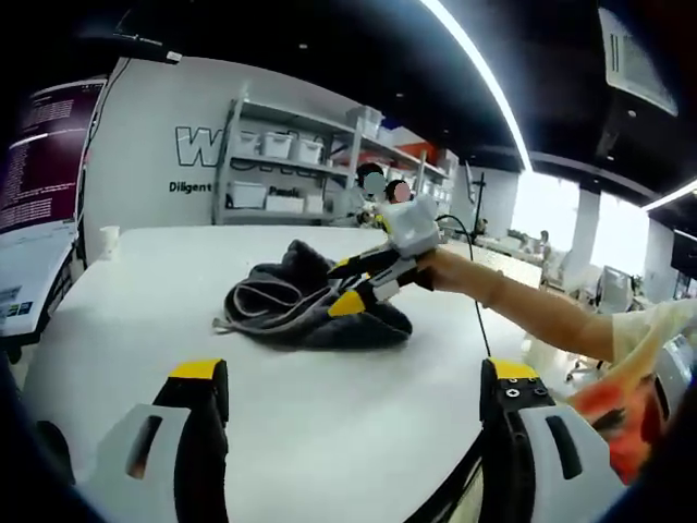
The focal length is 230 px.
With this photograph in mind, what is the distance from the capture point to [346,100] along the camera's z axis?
2.995m

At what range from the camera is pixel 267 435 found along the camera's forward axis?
14.9 cm

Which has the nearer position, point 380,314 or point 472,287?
point 472,287

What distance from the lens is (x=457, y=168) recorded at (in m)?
5.055

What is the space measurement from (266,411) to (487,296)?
30.9cm

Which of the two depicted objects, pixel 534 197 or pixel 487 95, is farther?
pixel 534 197

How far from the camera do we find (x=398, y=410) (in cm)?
20.4

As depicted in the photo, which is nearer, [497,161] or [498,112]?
[498,112]

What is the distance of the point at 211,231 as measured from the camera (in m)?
0.837

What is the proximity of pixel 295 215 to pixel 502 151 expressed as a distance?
186.20 inches

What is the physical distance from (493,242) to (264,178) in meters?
3.257

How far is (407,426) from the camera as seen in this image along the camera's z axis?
0.182 meters

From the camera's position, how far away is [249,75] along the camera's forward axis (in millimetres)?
1927

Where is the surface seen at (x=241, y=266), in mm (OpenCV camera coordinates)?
(-280, 14, 533)

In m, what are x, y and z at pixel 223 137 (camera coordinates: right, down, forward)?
(-1.468, -1.395, 2.056)

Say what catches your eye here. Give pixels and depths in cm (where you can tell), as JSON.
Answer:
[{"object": "white table", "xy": [327, 402], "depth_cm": 20.4}, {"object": "crumpled grey towel", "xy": [285, 305]}, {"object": "monitor", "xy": [33, 165]}, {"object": "white cup", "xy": [109, 238]}]

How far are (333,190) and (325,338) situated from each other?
3.155 m

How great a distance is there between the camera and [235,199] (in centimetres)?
210.8
